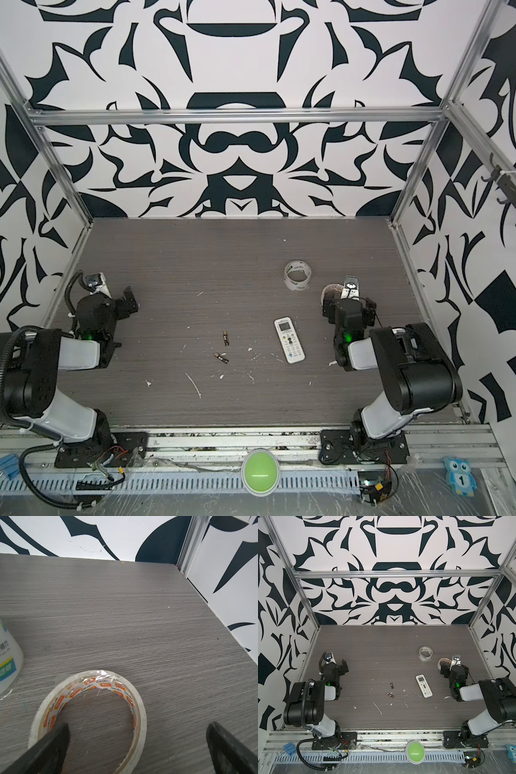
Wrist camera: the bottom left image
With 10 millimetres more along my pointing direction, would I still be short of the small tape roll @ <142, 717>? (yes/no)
Yes.
